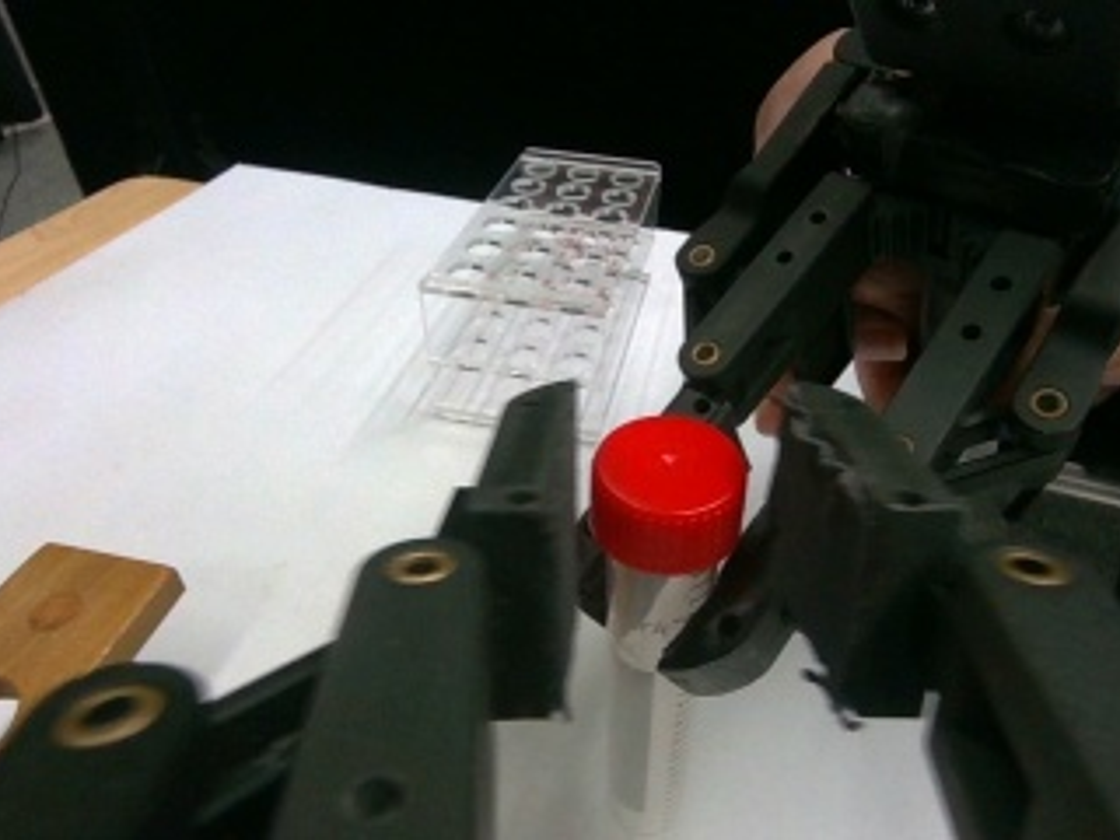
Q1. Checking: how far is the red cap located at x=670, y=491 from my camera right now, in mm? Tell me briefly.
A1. I'd estimate 101 mm.

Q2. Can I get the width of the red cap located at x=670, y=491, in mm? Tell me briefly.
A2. Somewhere near 20 mm.

